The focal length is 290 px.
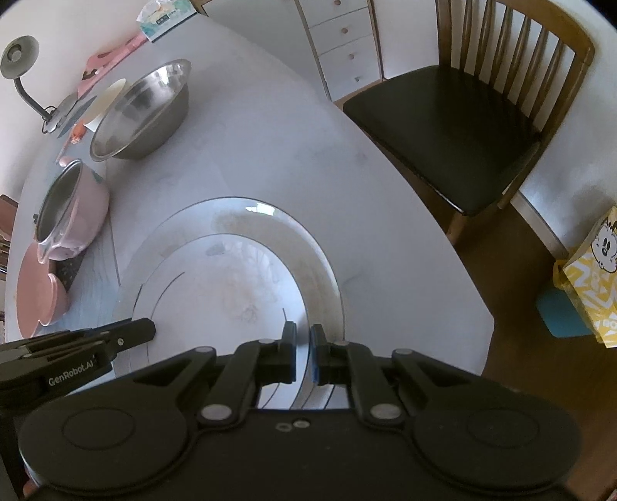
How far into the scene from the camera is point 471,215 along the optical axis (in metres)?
0.496

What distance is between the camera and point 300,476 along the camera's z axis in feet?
0.126

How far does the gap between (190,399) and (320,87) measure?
125.6cm

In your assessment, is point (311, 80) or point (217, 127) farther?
point (311, 80)

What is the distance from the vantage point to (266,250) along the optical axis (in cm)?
17.4

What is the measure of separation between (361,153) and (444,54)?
761 millimetres

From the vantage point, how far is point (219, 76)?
351 mm

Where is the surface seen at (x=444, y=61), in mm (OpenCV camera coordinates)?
(437, -618, 645)

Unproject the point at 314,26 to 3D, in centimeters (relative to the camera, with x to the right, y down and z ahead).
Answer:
(4.3, -85.3, 78.0)

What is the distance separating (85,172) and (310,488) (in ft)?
1.247

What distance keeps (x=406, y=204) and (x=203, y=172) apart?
0.208 meters

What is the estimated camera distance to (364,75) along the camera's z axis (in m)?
1.080

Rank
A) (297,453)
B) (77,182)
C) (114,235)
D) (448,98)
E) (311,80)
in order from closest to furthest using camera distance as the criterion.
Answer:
(297,453) → (77,182) → (114,235) → (448,98) → (311,80)

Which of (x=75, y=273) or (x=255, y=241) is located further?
(x=75, y=273)

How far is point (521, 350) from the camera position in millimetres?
720

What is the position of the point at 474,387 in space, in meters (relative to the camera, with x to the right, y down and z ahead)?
(0.044, 0.032, 0.059)

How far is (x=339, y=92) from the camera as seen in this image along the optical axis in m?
1.118

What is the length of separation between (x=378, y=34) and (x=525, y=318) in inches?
49.20

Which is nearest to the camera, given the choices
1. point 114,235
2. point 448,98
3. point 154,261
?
point 154,261

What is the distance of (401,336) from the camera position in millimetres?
182

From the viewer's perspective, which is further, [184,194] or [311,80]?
[311,80]

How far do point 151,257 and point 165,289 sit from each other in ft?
0.096

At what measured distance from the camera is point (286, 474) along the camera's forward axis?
39 millimetres
